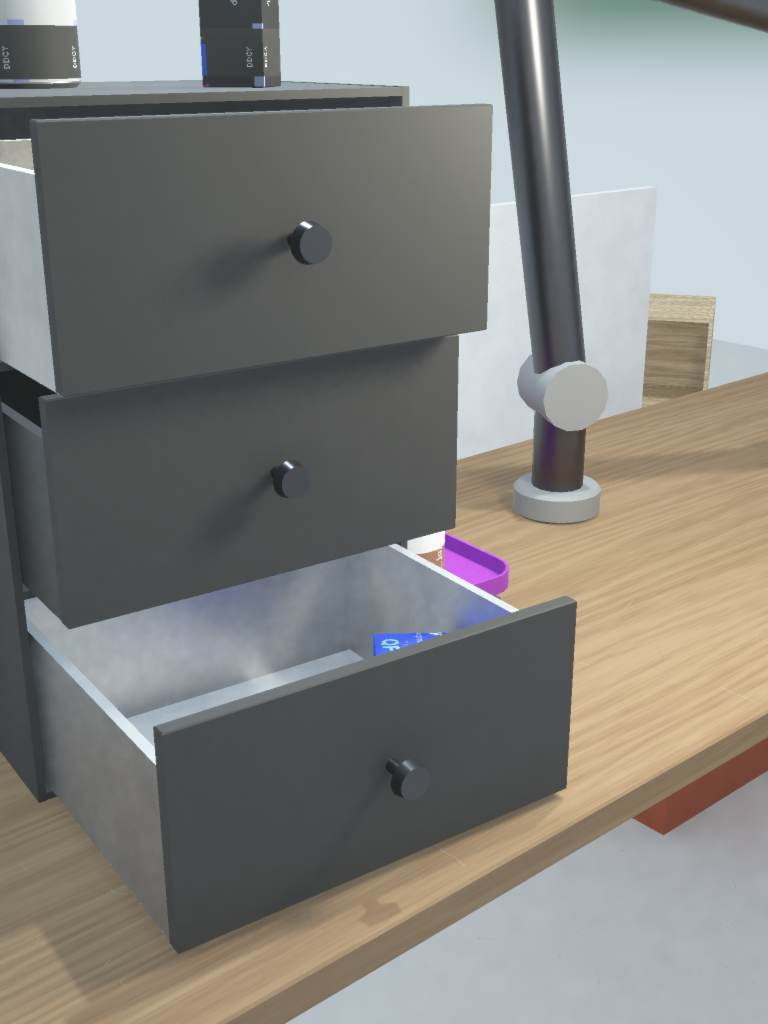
Prompt: Depth of the spot at pixel x=629, y=850 from the viewer in cm?
Response: 224.1

Prompt: Depth of the spot at pixel x=455, y=556 from the viewer in cm?
Response: 140.3

Prompt: Depth of the spot at pixel x=465, y=441 from the viewer in cm?
Response: 218.7

Prompt: Depth of the spot at pixel x=496, y=810 from the viewer in cm?
Response: 91.8

Prompt: Depth of the spot at pixel x=689, y=688 from the viewer in cm?
Response: 112.1

Prompt: Depth of the spot at pixel x=574, y=724 from the viewer in cm?
Response: 106.2

